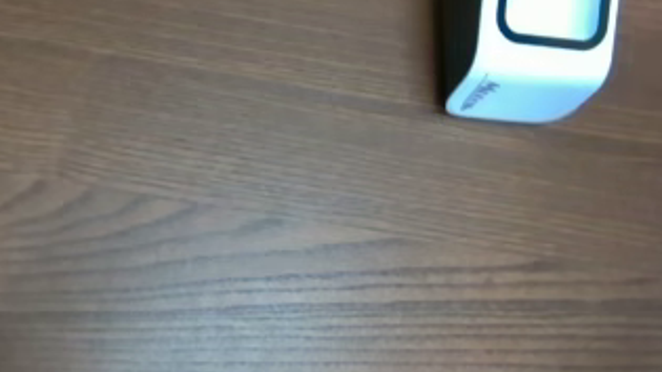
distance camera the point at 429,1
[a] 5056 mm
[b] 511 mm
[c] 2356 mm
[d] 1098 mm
[b]
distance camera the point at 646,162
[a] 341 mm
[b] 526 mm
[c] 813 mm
[b]
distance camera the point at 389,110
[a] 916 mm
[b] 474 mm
[b]
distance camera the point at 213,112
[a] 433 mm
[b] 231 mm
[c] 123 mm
[a]
